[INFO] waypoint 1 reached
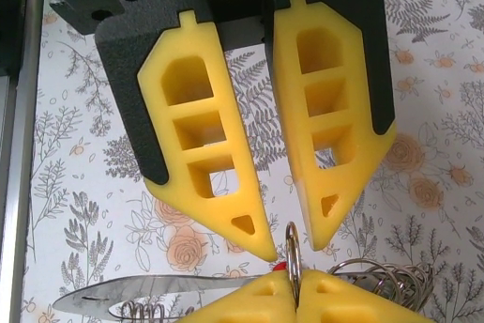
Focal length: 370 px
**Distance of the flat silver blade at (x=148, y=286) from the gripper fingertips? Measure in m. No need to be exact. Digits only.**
0.20

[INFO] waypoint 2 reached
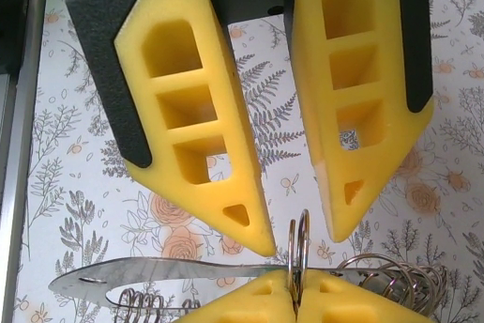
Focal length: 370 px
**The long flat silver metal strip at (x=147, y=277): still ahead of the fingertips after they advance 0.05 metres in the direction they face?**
Yes

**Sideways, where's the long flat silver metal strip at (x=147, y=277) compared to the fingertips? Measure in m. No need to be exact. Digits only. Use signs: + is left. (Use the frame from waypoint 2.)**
+0.10

